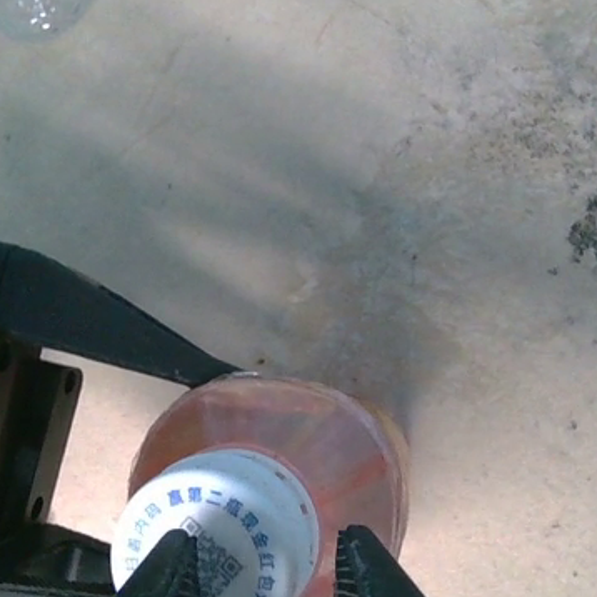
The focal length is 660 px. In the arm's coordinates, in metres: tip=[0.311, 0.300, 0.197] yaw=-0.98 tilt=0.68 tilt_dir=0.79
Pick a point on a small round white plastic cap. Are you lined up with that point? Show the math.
Small round white plastic cap: at (217, 574)
Where the gripper would land if lowered vertically: (276, 555)
Gap right in the image ≈ -0.009 m
Gap up in the image ≈ -0.003 m
Image right, in the arm's axes = (cos(yaw), sin(yaw)) = (cos(-0.98), sin(-0.98)) = (0.557, -0.830)
Image up, in the arm's axes = (-sin(yaw), cos(yaw)) = (0.830, 0.557)
Move = gap right × image right + gap up × image up = -0.009 × (0.557, -0.830) + (-0.003) × (0.830, 0.557) = (-0.008, 0.006) m
Goal = tip + move = (0.311, 0.300) + (-0.008, 0.006) = (0.303, 0.306) m
Length of the move = √((-0.008)² + 0.006²) = 0.010 m
Lined up (within 0.02 m)? 0.010 < 0.02, so yes
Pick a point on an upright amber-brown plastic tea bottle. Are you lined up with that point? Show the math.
Upright amber-brown plastic tea bottle: at (356, 444)
Where the gripper would land if lowered vertically: (276, 555)
Gap right in the image ≈ 0.011 m
Gap up in the image ≈ 0.019 m
Image right, in the arm's axes = (cos(yaw), sin(yaw)) = (cos(-0.98), sin(-0.98)) = (0.557, -0.830)
Image up, in the arm's axes = (-sin(yaw), cos(yaw)) = (0.830, 0.557)
Move = gap right × image right + gap up × image up = 0.011 × (0.557, -0.830) + 0.019 × (0.830, 0.557) = (0.022, 0.001) m
Goal = tip + move = (0.311, 0.300) + (0.022, 0.001) = (0.333, 0.301) m
Length of the move = √(0.022² + 0.001²) = 0.022 m
Lined up (within 0.02 m)? 0.022 ≥ 0.02, so no
